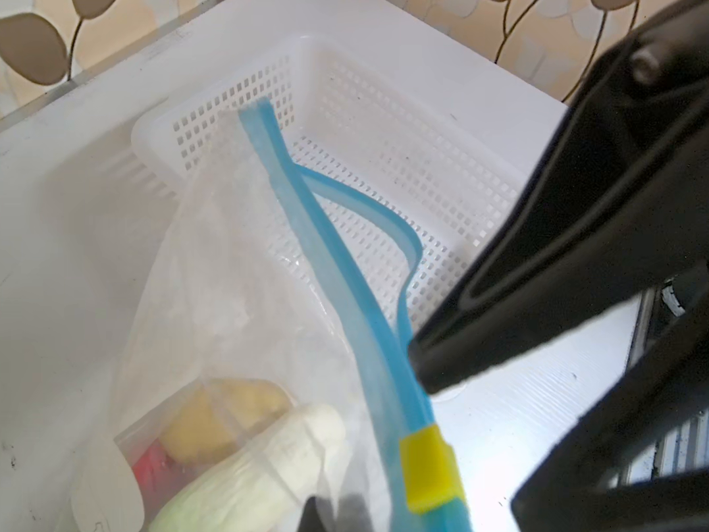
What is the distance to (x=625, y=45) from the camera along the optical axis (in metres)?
0.093

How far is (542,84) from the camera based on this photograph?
2.605 feet

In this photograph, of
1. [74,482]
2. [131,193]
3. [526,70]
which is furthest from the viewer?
[526,70]

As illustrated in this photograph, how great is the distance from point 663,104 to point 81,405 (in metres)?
0.415

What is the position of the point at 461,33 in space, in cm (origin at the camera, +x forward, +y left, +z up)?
(80.6, -19.1, 39.2)

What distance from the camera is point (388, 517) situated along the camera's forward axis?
3.09 inches

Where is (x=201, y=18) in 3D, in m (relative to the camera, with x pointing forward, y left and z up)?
(0.635, 0.225, 0.338)

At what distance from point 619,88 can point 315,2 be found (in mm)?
732

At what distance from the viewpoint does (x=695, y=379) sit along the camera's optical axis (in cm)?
9.3

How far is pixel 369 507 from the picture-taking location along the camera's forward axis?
8.0cm

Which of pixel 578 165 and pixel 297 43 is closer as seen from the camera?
pixel 578 165

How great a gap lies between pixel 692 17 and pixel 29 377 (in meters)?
0.450

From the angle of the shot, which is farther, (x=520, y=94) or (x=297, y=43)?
(x=520, y=94)

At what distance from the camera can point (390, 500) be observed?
0.262 feet

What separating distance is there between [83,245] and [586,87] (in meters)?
0.454

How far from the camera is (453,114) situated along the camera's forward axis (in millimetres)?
647

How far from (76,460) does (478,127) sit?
60.4 cm

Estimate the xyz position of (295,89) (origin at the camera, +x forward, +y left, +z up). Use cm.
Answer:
(52.1, 7.1, 19.6)

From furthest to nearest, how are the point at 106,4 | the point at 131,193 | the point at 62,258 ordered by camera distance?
the point at 106,4 > the point at 131,193 > the point at 62,258

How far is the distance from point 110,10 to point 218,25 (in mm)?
143

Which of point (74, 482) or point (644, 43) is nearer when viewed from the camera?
point (644, 43)

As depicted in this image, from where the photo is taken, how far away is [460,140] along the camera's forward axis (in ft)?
1.529

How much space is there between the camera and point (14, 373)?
354 mm
